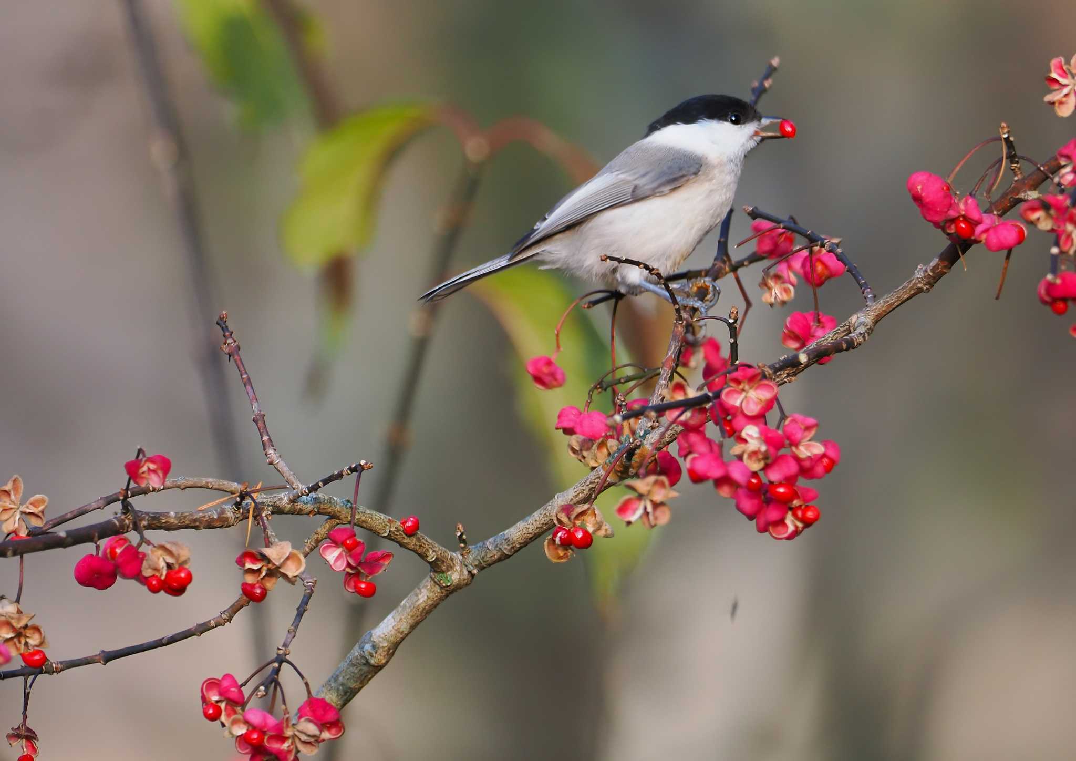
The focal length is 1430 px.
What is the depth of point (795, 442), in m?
0.314
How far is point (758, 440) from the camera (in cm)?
30.8
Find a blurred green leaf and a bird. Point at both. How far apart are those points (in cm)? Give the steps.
Blurred green leaf: at (539, 409), depth: about 45.4 cm
Bird: at (642, 202), depth: about 49.1 cm
Offset in the image plane: about 7.9 cm
Depth offset = 49.1 - 45.4 = 3.7 cm
Distance = sqrt(offset in the image plane^2 + depth offset^2) = sqrt(7.9^2 + 3.7^2) = 8.7 cm
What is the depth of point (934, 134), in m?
0.622
